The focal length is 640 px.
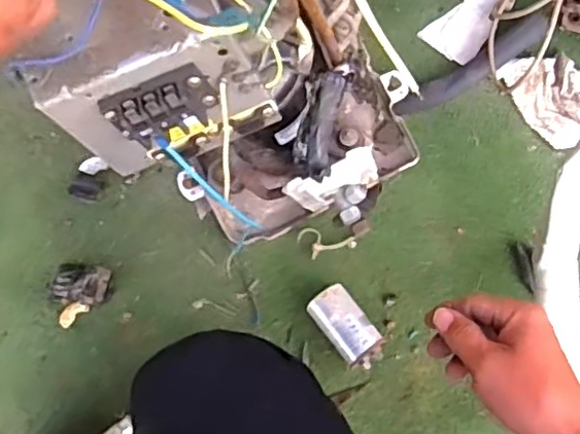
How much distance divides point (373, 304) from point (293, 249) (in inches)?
4.84

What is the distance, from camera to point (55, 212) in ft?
2.864

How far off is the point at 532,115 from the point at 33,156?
0.633 meters

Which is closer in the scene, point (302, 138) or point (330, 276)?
point (302, 138)

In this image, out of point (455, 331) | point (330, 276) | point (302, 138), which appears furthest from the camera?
point (330, 276)

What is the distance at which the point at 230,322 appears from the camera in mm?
817

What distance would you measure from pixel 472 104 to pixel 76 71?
0.536 meters

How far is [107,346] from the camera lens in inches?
32.76

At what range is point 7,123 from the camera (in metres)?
0.907

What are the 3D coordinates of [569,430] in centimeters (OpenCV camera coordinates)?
(17.9, 13.9, 38.7)

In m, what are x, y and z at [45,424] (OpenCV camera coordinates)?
(-0.263, 0.233, 0.814)

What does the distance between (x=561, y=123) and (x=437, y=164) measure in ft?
0.566

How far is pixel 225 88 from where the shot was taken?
433 mm

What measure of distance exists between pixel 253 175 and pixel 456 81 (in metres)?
0.287

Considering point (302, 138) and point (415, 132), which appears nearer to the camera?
point (302, 138)

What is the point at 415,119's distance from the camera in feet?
2.699

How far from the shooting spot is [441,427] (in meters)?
0.728

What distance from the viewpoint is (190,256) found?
0.846 meters

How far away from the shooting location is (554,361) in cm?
41.9

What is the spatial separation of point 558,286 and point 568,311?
0.132ft

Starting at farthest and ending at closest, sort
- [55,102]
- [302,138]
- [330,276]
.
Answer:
[330,276]
[302,138]
[55,102]

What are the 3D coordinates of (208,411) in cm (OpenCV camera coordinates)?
(-6.1, 16.0, 56.0)

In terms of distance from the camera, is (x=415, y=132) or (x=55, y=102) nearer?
(x=55, y=102)
